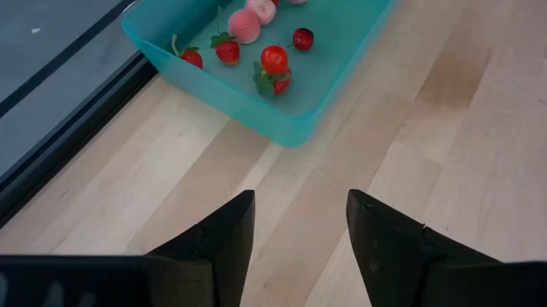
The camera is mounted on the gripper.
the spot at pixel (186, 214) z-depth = 23.4 cm
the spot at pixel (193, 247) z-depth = 6.4 cm
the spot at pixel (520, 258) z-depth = 21.0 cm
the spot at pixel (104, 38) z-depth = 152.5 cm
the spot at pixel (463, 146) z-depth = 25.0 cm
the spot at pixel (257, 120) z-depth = 23.6 cm
